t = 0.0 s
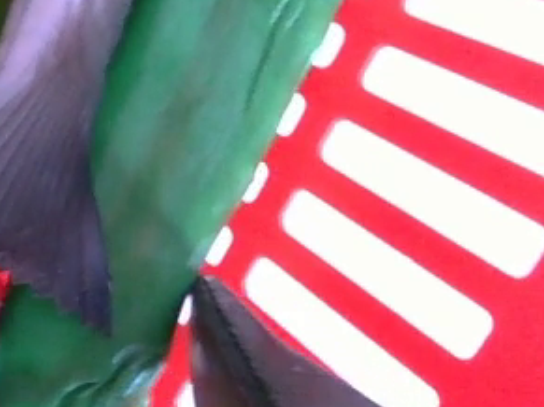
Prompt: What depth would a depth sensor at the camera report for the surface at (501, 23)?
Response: 13.7 cm

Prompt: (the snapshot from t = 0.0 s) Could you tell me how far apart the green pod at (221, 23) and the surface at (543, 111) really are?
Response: 5.2 cm

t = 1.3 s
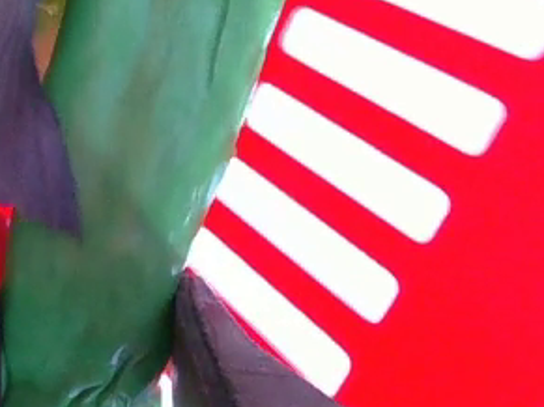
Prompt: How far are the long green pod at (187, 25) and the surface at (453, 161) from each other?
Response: 4.4 cm

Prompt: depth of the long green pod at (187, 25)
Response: 10.9 cm

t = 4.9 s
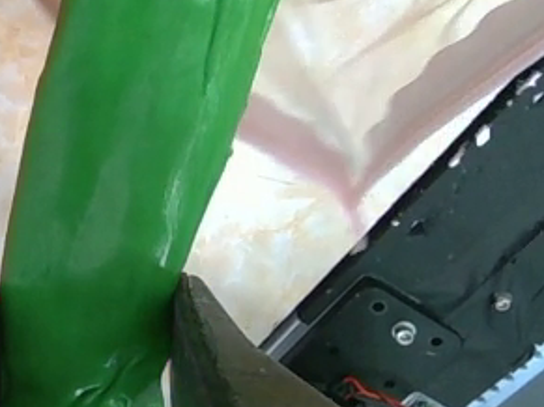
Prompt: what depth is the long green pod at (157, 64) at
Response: 12.1 cm

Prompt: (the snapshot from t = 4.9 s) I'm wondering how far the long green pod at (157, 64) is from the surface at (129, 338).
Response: 4.4 cm

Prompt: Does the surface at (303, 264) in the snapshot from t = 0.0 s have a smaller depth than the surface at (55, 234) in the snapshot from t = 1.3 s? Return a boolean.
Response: False

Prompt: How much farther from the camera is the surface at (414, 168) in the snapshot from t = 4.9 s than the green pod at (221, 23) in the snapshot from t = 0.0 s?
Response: 32.9 cm

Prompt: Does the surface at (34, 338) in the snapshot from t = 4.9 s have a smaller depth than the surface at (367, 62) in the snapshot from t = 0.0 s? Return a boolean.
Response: True

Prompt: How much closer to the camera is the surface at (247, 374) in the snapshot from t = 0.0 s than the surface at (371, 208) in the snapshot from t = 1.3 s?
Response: 3.5 cm

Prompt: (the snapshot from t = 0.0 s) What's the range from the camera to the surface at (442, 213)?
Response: 13.8 cm

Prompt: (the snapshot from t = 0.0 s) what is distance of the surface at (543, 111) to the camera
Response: 13.2 cm

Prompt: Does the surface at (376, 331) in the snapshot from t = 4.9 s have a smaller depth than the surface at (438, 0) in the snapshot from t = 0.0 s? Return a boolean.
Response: False

